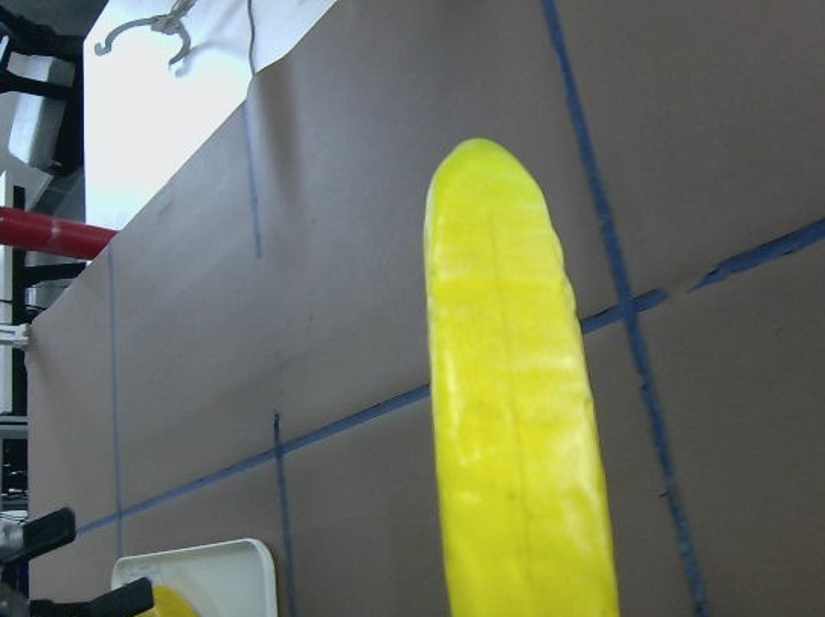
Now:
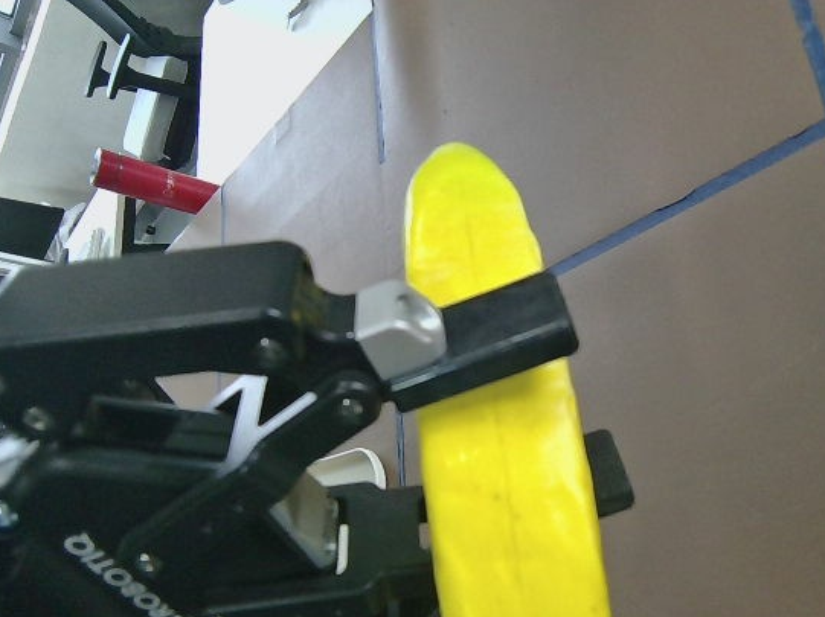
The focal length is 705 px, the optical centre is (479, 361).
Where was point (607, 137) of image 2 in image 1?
hidden
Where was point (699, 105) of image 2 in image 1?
hidden
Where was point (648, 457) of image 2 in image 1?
hidden
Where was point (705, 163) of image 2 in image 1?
hidden
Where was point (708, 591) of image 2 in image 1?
out of view
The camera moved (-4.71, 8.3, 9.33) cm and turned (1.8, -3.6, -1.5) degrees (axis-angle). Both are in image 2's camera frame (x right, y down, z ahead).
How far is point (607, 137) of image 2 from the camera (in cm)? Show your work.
Match in image 1: hidden, so can't triangulate
Depth ≈ 48.0 cm
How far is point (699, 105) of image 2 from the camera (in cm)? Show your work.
Match in image 1: hidden, so can't triangulate
Depth ≈ 42.8 cm
